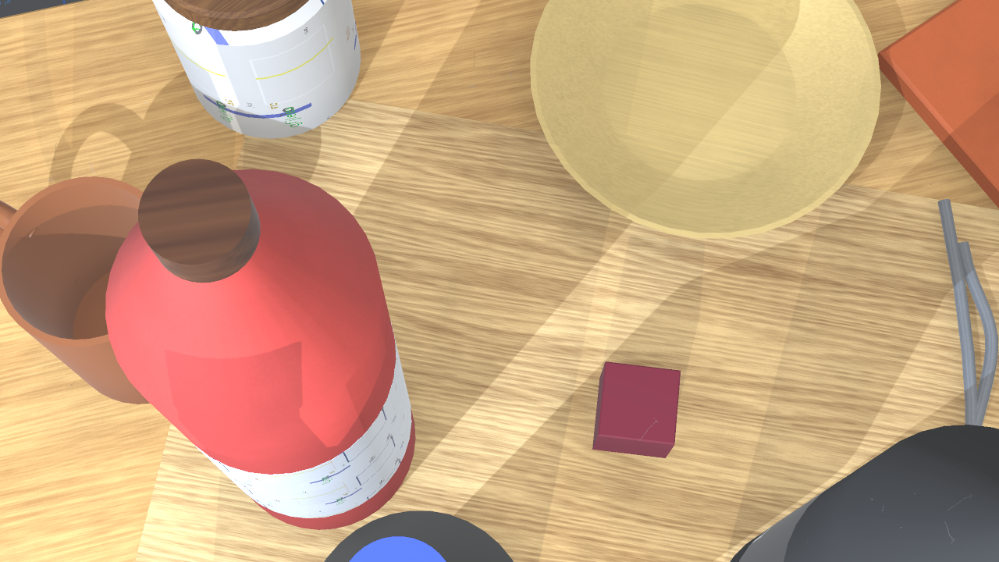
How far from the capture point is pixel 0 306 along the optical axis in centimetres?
68.4

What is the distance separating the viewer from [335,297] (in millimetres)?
421

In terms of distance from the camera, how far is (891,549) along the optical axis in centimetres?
40.0

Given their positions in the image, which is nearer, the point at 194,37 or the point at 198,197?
the point at 198,197

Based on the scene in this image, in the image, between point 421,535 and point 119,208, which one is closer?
point 421,535

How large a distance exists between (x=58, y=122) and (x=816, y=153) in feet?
1.271

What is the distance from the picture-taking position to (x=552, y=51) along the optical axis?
0.706 meters

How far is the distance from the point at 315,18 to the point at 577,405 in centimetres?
22.1

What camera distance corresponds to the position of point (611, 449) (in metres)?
0.657

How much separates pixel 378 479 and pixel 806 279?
24.3 cm

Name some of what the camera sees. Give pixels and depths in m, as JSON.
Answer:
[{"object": "block", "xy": [637, 410], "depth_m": 0.635}, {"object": "plate", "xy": [706, 106], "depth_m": 0.715}]

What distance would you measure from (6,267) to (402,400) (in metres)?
0.177

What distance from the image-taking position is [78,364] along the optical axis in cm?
59.7

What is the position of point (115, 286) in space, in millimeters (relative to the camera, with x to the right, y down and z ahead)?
(-120, 2, 433)

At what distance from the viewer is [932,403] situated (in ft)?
2.208

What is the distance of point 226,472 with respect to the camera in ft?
1.757

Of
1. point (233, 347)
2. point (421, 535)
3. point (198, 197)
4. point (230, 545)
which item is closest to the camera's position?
point (198, 197)

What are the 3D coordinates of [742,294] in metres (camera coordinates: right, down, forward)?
(0.121, 0.007, 0.689)
